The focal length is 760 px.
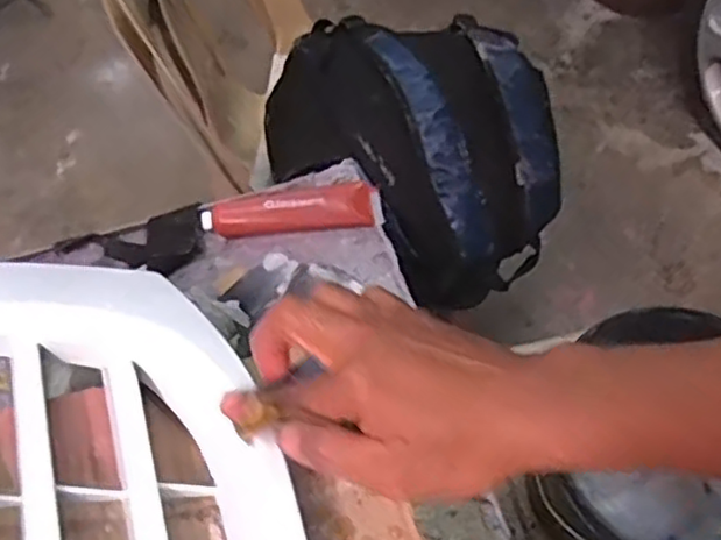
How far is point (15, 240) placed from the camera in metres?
1.48

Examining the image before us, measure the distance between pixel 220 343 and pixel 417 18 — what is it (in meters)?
1.63

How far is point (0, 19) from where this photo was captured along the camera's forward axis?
5.837ft

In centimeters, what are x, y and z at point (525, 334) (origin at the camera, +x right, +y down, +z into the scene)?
(31.0, 12.3, 144.7)

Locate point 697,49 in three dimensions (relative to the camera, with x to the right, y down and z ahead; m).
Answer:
(0.705, -0.460, 1.681)

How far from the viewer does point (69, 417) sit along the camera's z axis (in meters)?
0.43

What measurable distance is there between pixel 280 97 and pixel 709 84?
3.364ft

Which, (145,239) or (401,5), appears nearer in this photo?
(145,239)

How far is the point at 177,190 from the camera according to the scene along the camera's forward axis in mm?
1394

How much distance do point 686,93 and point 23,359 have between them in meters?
1.61

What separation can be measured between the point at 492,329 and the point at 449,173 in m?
0.51

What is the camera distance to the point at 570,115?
1716mm

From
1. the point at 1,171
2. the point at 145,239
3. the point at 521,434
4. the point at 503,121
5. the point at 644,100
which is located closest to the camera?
the point at 521,434

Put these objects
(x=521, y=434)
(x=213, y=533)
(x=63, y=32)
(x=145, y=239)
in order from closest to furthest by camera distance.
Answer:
(x=521, y=434), (x=213, y=533), (x=145, y=239), (x=63, y=32)

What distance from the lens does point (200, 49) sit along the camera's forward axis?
1044 mm

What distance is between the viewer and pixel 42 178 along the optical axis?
5.215ft

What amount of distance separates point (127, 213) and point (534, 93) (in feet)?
2.35

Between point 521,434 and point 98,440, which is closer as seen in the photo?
point 521,434

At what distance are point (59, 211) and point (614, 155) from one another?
116.2 centimetres

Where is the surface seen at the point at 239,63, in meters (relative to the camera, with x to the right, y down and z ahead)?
(-0.294, -0.496, 1.873)

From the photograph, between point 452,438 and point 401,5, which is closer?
point 452,438

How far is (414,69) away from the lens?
40.51 inches

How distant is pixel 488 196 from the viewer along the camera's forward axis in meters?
1.02
